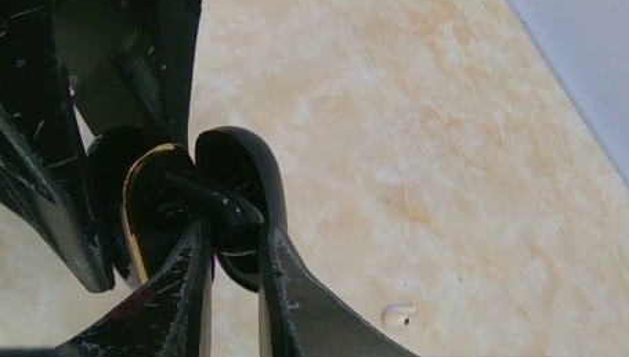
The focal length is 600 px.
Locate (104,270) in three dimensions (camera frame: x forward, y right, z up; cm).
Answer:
(16.4, -5.9, -2.6)

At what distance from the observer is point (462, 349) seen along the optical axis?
47.5cm

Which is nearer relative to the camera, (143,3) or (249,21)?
(143,3)

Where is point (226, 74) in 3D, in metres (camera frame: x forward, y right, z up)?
(0.437, -0.066, 0.078)

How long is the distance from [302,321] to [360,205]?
1.248 ft

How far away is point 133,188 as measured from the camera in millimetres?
142

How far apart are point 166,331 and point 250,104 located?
37.0cm

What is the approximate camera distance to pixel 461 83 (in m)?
0.556

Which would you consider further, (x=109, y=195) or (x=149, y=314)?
(x=109, y=195)

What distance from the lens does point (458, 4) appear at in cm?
58.5

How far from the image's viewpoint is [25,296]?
0.333 meters

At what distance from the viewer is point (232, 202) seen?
14.2cm

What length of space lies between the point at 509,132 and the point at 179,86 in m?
0.464

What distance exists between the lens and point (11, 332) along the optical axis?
32.4 cm

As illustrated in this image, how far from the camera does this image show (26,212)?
16.1cm

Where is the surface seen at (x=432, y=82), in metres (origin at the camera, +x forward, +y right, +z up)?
(0.538, 0.102, 0.085)

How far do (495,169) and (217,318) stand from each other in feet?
1.612

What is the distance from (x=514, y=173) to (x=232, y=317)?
480 millimetres

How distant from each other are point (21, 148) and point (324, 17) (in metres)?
0.400

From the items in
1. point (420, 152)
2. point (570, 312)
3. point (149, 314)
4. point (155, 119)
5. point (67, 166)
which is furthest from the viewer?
point (570, 312)

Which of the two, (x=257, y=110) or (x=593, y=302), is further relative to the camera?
(x=593, y=302)

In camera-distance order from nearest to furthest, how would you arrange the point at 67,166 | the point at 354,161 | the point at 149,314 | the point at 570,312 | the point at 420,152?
the point at 149,314 → the point at 67,166 → the point at 354,161 → the point at 420,152 → the point at 570,312

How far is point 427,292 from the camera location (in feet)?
1.552
